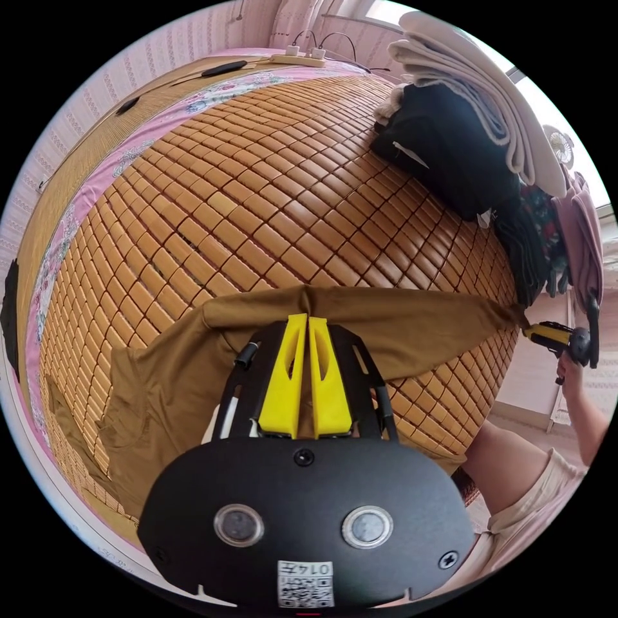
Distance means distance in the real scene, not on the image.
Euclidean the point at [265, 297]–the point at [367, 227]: 7.4 inches
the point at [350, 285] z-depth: 9.6 inches
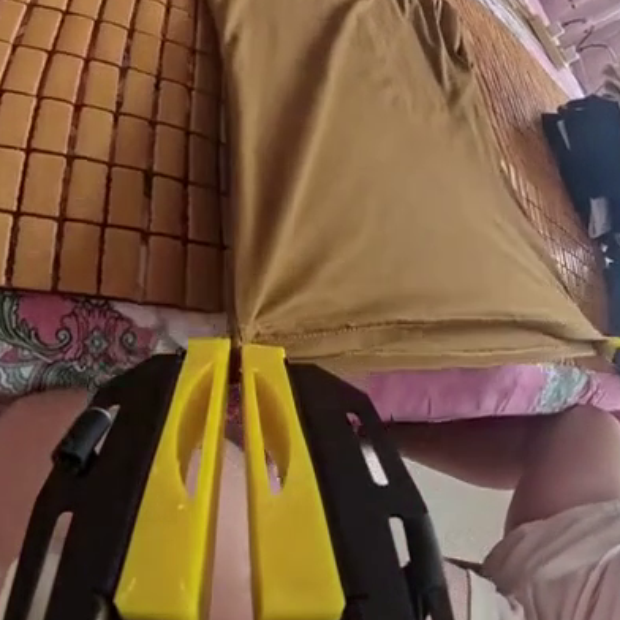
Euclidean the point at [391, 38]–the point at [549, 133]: 21.1 inches
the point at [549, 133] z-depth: 34.2 inches
